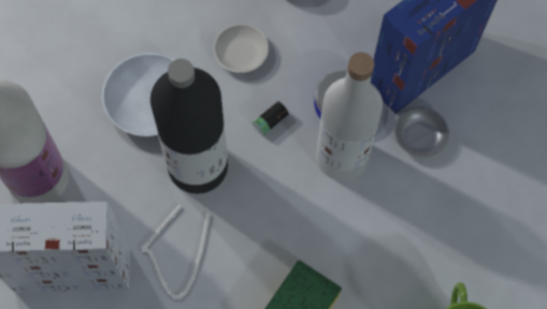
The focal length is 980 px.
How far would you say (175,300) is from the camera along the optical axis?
135.1 cm

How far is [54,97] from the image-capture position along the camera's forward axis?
146.1 centimetres

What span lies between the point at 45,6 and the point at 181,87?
469 millimetres

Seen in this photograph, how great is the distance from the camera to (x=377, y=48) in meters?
1.359

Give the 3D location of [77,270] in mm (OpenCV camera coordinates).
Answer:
(-250, 149, 1252)

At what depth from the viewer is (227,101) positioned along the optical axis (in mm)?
1462

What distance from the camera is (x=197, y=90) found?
1.162 m

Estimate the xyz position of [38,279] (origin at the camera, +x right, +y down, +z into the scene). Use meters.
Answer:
(-0.309, 0.164, 1.287)

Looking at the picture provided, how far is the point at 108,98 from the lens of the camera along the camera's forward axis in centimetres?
143.8

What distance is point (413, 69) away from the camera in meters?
1.327

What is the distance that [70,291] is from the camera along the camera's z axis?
53.25 inches

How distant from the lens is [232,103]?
57.49 inches

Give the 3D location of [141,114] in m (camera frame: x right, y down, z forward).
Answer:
(-0.194, -0.059, 1.448)
